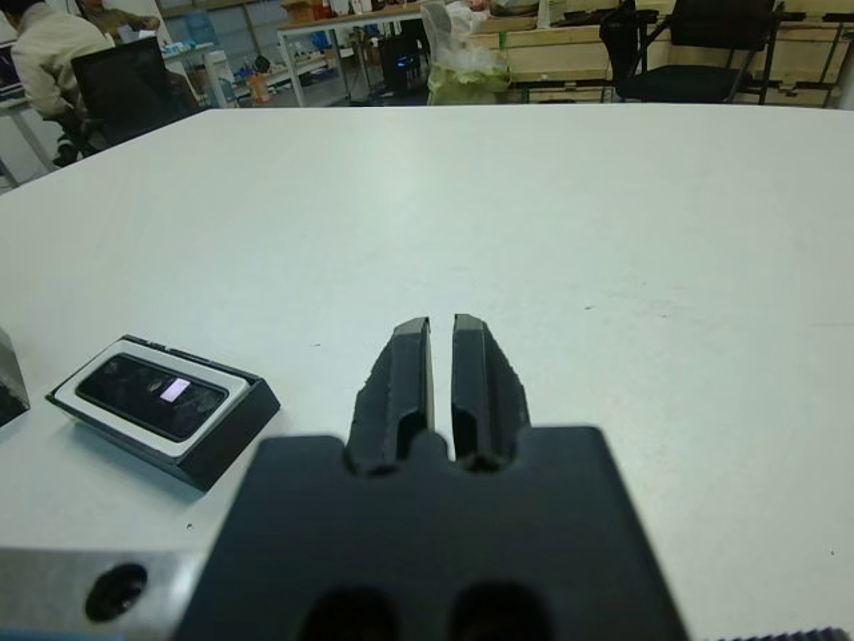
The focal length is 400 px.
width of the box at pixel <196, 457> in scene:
5.2 centimetres
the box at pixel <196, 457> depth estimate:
16.0 centimetres
